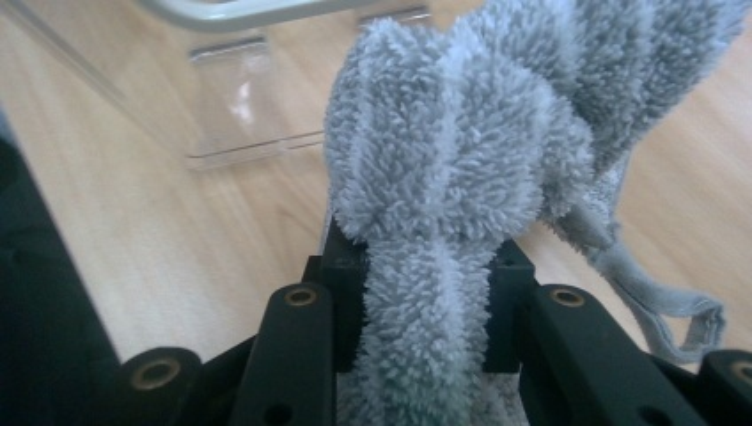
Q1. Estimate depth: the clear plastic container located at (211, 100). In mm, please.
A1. 219

